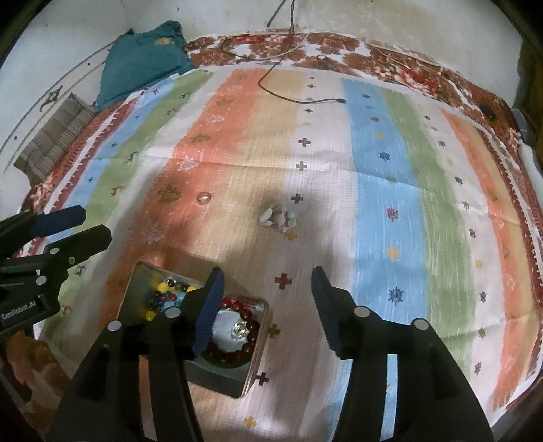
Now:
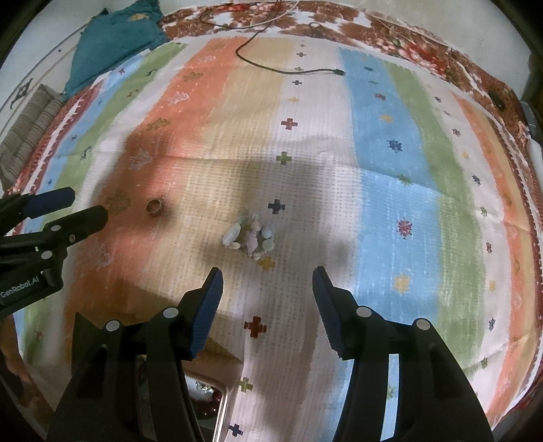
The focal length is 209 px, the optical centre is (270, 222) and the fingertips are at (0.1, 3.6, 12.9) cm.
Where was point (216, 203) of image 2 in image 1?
[252, 195]
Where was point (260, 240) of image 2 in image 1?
[286, 219]
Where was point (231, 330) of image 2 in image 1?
[265, 283]
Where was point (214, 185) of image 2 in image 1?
[251, 183]
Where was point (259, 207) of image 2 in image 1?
[285, 198]
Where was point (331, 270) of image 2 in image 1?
[337, 240]
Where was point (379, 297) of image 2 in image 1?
[375, 261]
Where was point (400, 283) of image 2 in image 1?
[392, 253]
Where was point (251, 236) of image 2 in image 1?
[280, 216]
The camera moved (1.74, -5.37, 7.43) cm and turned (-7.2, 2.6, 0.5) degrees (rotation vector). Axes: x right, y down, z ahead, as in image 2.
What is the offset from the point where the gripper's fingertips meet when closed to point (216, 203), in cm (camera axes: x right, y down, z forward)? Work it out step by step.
Match in image 1: (252, 195)
Lens distortion: small
With the camera's turn undone = (252, 195) rotated by (7.2, -2.6, -0.5) degrees = (241, 168)
Parallax in y = 168 - 203 = -35 px
Pixels from centre = 168 - 222 = -54 px
Depth = (focal length * move down - pixels from centre * move ahead) / parallax = (209 * (-5.37) - (-54) * 7.43) / (-35) = (-1122.33 - (-401.22)) / (-35) = -721.11 / (-35) = 20.6 cm
Right of the camera ≈ -5.5 cm
Down from the camera ≈ -1.9 cm
Offset = (right, down, depth) - fingertips = (-5.5, -1.9, 20.6) - (0.1, 3.6, 12.9) = (-5.6, -5.5, 7.7) cm
Would the fingertips close on that exact spot? no
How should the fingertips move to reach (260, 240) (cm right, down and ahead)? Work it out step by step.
Match in image 1: (286, 219)
Lens distortion: small
With the camera's turn undone = (286, 219) rotated by (7.2, -2.6, -0.5) degrees = (276, 192)
Parallax in y = 192 - 240 = -48 px
Pixels from centre = 192 - 222 = -30 px
Depth = (focal length * move down - pixels from centre * move ahead) / parallax = (209 * (-5.37) - (-30) * 7.43) / (-48) = (-1122.33 - (-222.9)) / (-48) = -899.43 / (-48) = 18.7 cm
Right of the camera = (x - centre x) * depth / focal length = (260 - 270) * 18.7 / 209 = -0.9 cm
Down from the camera = (y - centre y) * depth / focal length = (240 - 222) * 18.7 / 209 = 1.6 cm
Offset = (right, down, depth) - fingertips = (-0.9, 1.6, 18.7) - (0.1, 3.6, 12.9) = (-1.0, -2.0, 5.8) cm
Would the fingertips close on that exact spot? no
